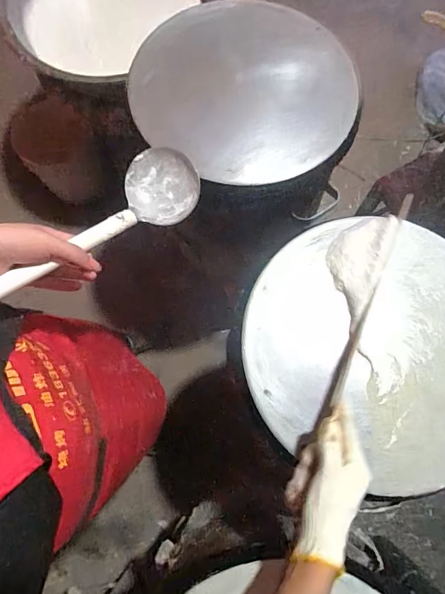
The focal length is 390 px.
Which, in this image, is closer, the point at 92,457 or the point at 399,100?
the point at 92,457

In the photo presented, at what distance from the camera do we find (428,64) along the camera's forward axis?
5.084 feet

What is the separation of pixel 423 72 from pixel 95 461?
1.832 m

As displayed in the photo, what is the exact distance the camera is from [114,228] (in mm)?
476

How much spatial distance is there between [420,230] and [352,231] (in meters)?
0.108

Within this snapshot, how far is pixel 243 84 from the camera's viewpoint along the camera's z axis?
0.634m

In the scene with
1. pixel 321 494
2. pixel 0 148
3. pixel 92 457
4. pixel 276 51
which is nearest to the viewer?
pixel 321 494

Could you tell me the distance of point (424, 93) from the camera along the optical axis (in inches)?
60.56

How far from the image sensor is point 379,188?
1001 millimetres

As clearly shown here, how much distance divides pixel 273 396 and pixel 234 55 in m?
0.543

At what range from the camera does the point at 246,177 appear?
1.978ft

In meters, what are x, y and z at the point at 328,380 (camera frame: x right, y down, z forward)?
(0.139, 0.109, 0.501)

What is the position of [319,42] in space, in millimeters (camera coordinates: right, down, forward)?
(168, -437, 661)

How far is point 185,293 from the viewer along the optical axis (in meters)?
1.234

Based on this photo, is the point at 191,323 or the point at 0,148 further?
the point at 0,148

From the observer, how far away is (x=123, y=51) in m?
1.026

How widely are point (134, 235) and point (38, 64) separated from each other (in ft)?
1.507

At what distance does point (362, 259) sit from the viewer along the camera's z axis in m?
0.530

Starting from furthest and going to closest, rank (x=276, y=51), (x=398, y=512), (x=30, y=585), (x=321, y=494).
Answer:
1. (x=398, y=512)
2. (x=276, y=51)
3. (x=30, y=585)
4. (x=321, y=494)

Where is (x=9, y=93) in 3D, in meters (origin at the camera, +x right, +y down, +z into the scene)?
(-0.792, -0.761, 1.530)

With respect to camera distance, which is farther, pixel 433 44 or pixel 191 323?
pixel 433 44

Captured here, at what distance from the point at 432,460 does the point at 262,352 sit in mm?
253

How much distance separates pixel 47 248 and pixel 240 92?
1.348ft
